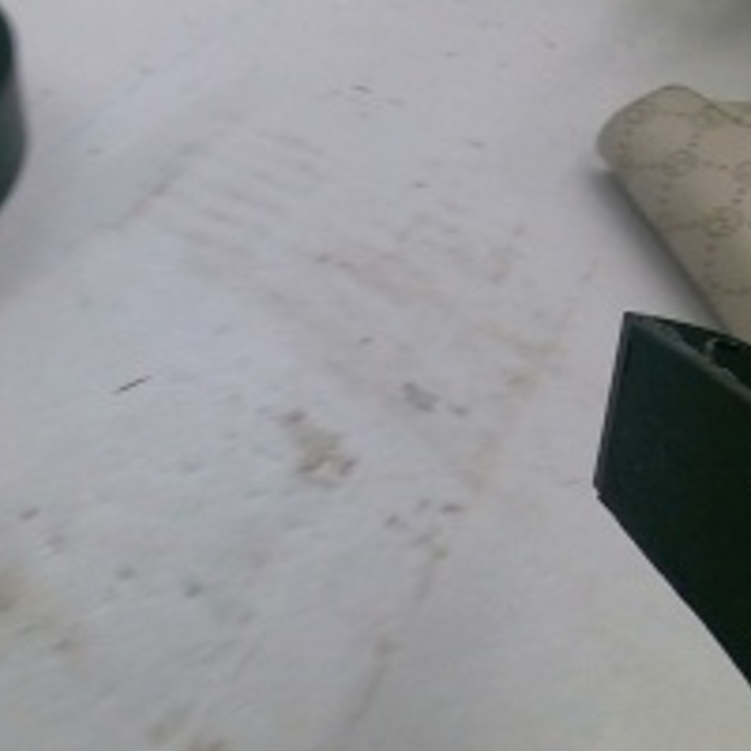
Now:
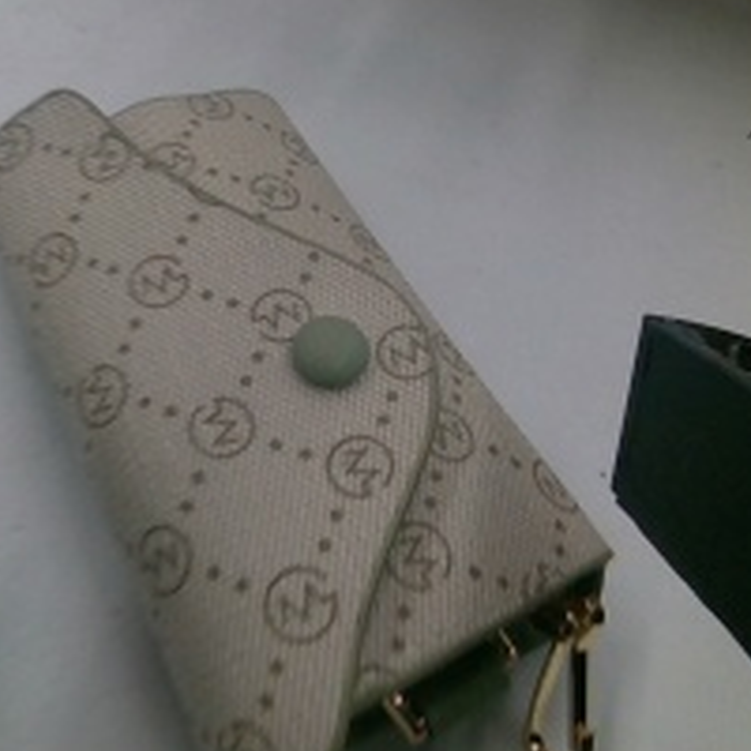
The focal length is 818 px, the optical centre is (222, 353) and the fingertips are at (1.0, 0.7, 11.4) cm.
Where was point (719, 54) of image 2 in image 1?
out of view
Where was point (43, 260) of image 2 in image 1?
[673, 164]
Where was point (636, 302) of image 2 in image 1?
out of view
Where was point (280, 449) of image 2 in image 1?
out of view
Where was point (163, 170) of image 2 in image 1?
[746, 125]
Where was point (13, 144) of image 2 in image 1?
[640, 111]
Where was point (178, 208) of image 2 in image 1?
out of view
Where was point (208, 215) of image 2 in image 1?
out of view
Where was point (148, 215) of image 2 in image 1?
[739, 145]
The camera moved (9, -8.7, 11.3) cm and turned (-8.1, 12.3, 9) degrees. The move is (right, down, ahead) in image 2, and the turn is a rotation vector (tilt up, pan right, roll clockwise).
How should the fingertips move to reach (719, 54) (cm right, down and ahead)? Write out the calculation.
Match in image 1: out of view, so can't triangulate
Depth ≈ 21.4 cm
Right of the camera = (x − centre x) × depth ÷ focal length = (719 − 222) × 21.4 ÷ 818 = 13.0 cm
Down from the camera = (y − centre y) × depth ÷ focal length = (54 − 353) × 21.4 ÷ 818 = -7.8 cm
From the fingertips = (right, down, depth) − fingertips = (13.0, -7.8, 21.4) − (1.0, 0.7, 11.4) = (12.0, -8.5, 10.0) cm
Between the fingers? no
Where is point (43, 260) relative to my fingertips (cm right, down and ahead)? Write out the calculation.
Match in image 1: (673, 164)
Lens distortion: small
Without the rotation = (673, 164) rotated by (8.1, -12.3, -9) degrees = (440, 6)
Shift in x = 440 − 43 = 397 px
Pixels from centre = 440 − 222 = 218 px
Depth = (focal length × move right − pixels from centre × move ahead) ÷ shift = (818 × 9 − 218 × 11.3) ÷ 397 = (7362 − 2463.4) ÷ 397 = 4898.6 ÷ 397 = 12.3 cm
Right of the camera = (x − centre x) × depth ÷ focal length = (43 − 222) × 12.3 ÷ 818 = -2.7 cm
Down from the camera = (y − centre y) × depth ÷ focal length = (260 − 353) × 12.3 ÷ 818 = -1.4 cm
From the fingertips = (right, down, depth) − fingertips = (-2.7, -1.4, 12.3) − (1.0, 0.7, 11.4) = (-3.7, -2.1, 0.9) cm
Between the fingers? no
